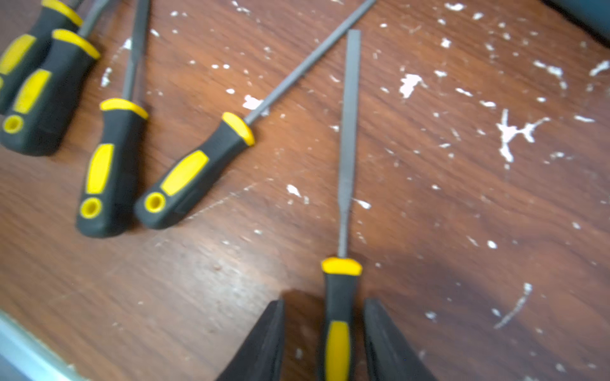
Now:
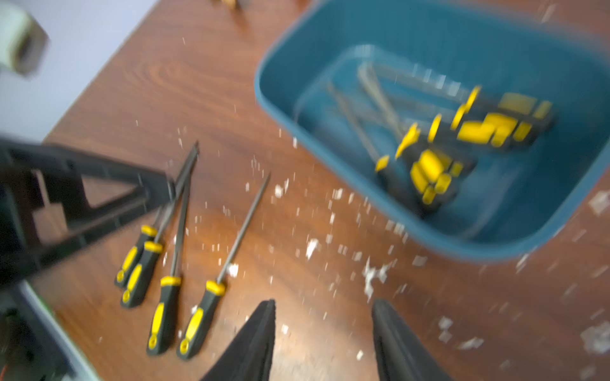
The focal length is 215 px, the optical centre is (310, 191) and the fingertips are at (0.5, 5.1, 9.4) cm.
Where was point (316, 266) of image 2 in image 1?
[420, 110]
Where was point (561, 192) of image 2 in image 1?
out of view
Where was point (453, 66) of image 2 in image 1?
out of view
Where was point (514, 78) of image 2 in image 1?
out of view
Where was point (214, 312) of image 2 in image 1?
[224, 170]
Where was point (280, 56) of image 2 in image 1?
out of view
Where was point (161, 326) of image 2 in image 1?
[109, 182]
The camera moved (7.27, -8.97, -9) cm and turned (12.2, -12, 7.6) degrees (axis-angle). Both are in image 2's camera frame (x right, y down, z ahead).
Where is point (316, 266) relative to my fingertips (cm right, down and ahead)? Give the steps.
In image 1: (420, 110)
Lens distortion: small
Without the rotation = (420, 110) rotated by (-12.2, 12, -7.6) degrees = (464, 134)
Shift in x = 464 − 316 = 148 px
Pixels from centre = 464 − 310 = 154 px
Depth = (focal length × move right − pixels from centre × move ahead) / shift = (215 × 7.27 − 154 × (-9)) / 148 = (1563.05 − (-1386)) / 148 = 2949.05 / 148 = 19.9 cm
Right of the camera ≈ 0.5 cm
Down from the camera ≈ 6.5 cm
Offset = (right, down, depth) − fingertips = (0.5, 6.5, 19.9) − (0.5, 5.1, 9.4) = (0.0, 1.4, 10.5) cm
Between the fingers? no
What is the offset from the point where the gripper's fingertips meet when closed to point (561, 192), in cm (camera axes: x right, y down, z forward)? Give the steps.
In image 1: out of view, so can't triangulate
Estimated depth ≈ 12.5 cm
Right of the camera = (x − centre x) × depth / focal length = (561 − 310) × 12.5 / 215 = 14.6 cm
Down from the camera = (y − centre y) × depth / focal length = (192 − 191) × 12.5 / 215 = 0.1 cm
Offset = (right, down, depth) − fingertips = (14.6, 0.1, 12.5) − (0.5, 5.1, 9.4) = (14.1, -5.0, 3.1) cm
Between the fingers? no
